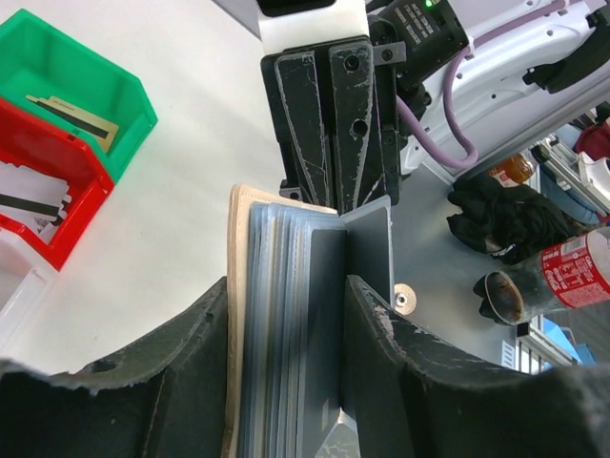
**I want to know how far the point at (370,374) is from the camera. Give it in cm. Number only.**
9.9

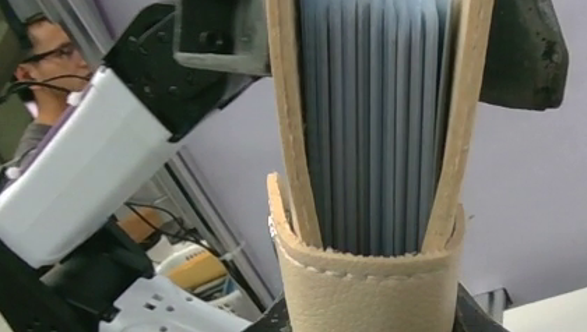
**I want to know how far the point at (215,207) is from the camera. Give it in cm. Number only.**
78.0

